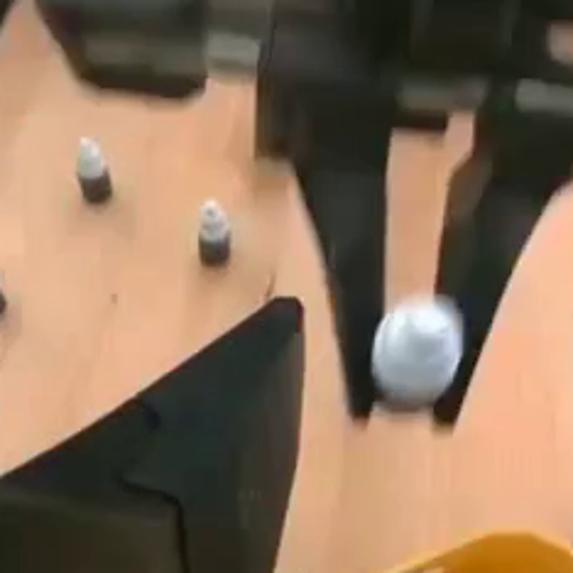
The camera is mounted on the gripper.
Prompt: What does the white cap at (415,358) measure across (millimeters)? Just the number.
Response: 18

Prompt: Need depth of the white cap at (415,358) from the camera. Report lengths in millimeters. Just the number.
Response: 162

